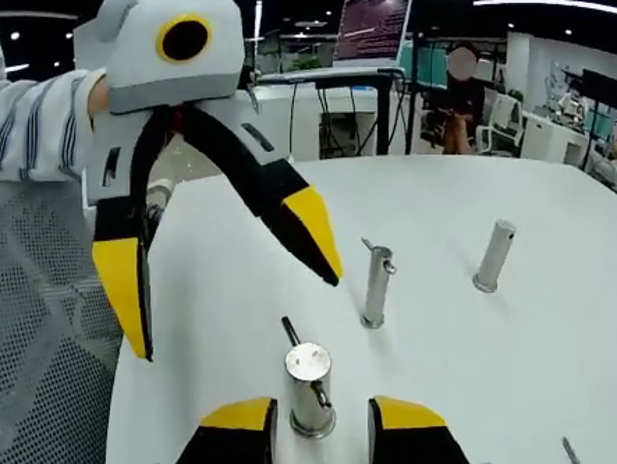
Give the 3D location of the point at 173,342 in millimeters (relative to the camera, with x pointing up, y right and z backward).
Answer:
(-82, -104, -198)

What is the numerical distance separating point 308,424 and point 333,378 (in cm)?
4.2

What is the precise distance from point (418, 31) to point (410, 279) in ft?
6.033

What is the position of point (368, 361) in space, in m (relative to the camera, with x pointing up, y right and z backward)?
(-0.085, 0.040, -0.179)

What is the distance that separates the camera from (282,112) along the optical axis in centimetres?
174.0

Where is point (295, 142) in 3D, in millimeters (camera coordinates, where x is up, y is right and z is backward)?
(584, -80, -1867)

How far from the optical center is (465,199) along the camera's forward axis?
0.391m

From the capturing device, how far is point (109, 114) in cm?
12.4

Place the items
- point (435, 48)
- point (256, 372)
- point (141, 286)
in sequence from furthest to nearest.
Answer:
point (435, 48)
point (256, 372)
point (141, 286)

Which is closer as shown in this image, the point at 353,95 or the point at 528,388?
the point at 528,388

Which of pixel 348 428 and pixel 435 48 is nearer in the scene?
pixel 348 428

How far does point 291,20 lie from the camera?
14.191 ft

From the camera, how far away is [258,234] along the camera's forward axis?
1.058 ft

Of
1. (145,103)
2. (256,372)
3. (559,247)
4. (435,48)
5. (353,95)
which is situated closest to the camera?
(145,103)

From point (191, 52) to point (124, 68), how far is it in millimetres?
34

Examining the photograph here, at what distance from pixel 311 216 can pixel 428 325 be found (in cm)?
13.3

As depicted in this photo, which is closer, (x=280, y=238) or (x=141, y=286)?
(x=141, y=286)

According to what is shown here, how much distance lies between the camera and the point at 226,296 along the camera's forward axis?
0.241 meters

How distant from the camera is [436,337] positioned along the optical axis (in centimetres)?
19.1

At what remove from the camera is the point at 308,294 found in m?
0.238

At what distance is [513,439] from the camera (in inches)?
4.43

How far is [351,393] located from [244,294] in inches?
4.88

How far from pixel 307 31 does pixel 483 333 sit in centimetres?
574.7
